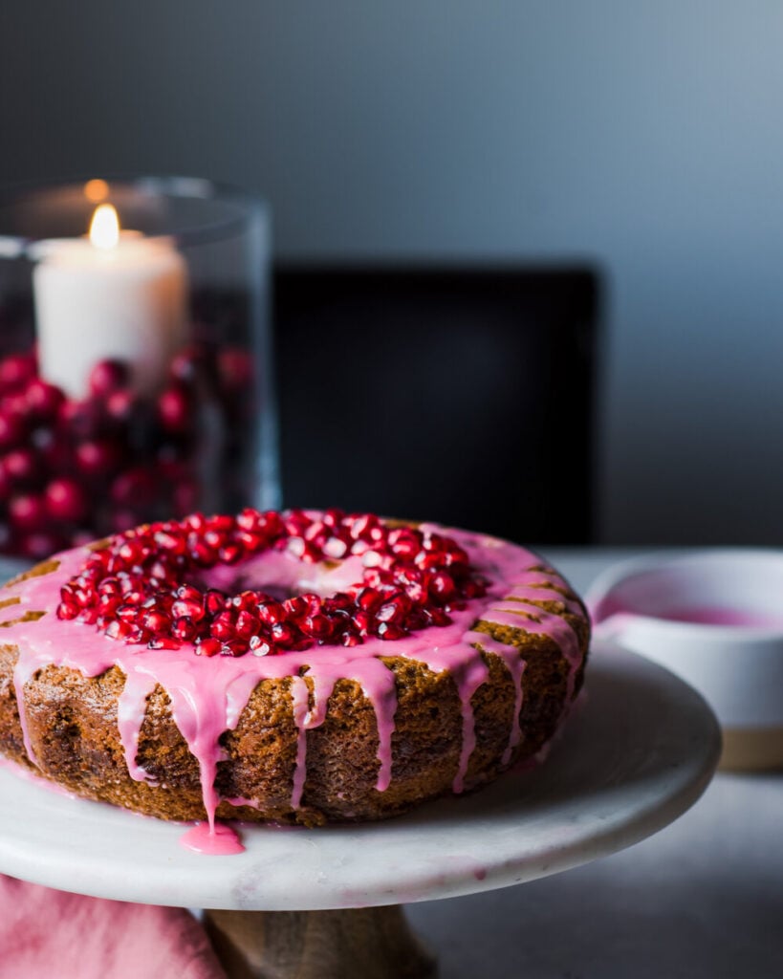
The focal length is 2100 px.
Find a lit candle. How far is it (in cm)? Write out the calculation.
Pixel: (110, 306)
Edges: (82, 396), (131, 233)
Size in pixels = √((131 - 82)² + (396 - 233)²) = 170 px
Actual size ≈ 9.3 cm
Distance = focal length · actual size / size in pixels = 2100 · 9.3 / 170 = 114.9 cm
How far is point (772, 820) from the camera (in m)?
0.975
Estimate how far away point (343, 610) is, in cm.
83.0
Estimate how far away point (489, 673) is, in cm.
81.7
